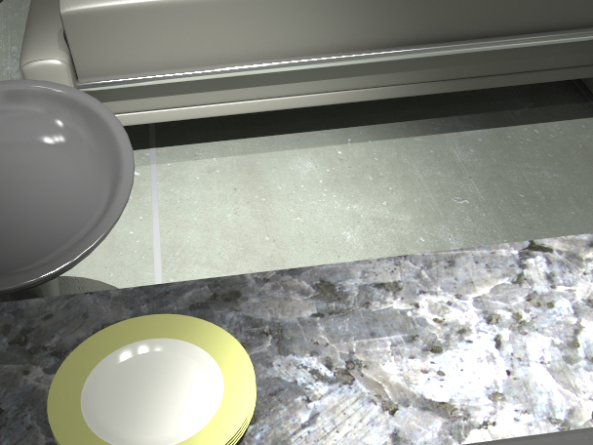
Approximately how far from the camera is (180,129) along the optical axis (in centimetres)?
315

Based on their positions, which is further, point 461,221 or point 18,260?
point 461,221

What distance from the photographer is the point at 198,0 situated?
2.44 metres

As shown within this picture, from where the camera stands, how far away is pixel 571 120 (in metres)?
3.13

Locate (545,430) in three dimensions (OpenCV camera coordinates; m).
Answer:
(0.25, 0.21, 0.88)

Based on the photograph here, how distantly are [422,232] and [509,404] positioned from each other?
1766 mm

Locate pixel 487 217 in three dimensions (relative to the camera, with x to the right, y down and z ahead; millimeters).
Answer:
(593, -17, 2715)

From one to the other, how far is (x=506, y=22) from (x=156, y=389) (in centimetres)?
212

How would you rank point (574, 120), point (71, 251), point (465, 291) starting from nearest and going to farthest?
point (465, 291) → point (71, 251) → point (574, 120)

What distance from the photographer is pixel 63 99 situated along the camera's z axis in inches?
61.5

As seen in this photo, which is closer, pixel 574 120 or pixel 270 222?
pixel 270 222

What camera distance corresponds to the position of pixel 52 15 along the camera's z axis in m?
2.67

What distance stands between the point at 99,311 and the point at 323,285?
272 millimetres

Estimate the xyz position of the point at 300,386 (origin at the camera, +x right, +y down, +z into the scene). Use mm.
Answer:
(5, 178, 934)

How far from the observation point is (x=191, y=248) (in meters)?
2.63

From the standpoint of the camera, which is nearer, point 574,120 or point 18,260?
point 18,260

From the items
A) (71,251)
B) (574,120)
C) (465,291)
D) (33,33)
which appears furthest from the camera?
(574,120)

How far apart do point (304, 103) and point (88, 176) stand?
56.0 inches

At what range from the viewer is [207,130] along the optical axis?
3141 mm

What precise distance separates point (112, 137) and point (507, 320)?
31.4 inches

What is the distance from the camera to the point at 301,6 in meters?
2.52

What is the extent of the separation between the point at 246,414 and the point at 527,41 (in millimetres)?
2161

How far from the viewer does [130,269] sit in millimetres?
2558
